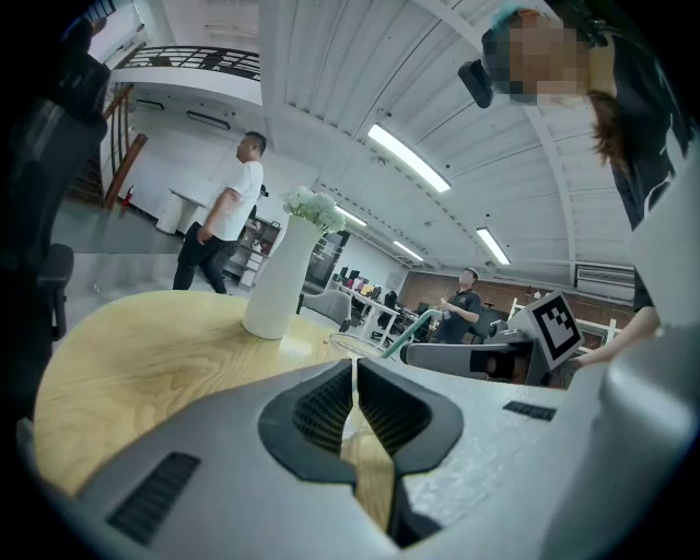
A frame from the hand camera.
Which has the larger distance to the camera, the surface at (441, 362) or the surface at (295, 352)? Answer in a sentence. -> Between the surface at (295, 352) and the surface at (441, 362), the one that lies farther from the camera is the surface at (295, 352).
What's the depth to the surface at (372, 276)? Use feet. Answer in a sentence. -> Along the camera's viewing axis, the surface at (372, 276) is 16.2 ft out.
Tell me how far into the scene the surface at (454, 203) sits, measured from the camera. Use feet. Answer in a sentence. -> The distance between the lens and the surface at (454, 203) is 8.3 ft.
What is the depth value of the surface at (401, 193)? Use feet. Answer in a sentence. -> The camera's distance to the surface at (401, 193) comes out to 9.7 ft.
